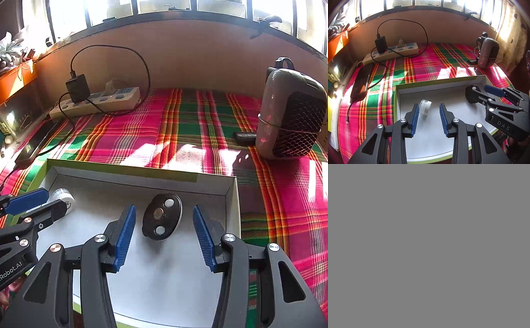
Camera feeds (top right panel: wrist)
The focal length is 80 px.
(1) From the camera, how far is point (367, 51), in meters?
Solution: 0.296 m
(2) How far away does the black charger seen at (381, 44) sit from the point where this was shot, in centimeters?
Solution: 23.4 cm
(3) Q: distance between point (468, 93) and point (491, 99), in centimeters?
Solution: 7.2 cm
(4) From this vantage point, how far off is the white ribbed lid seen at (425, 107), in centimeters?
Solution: 13.0 cm
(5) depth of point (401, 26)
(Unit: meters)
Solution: 0.275 m
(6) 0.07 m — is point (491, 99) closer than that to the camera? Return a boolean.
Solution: False
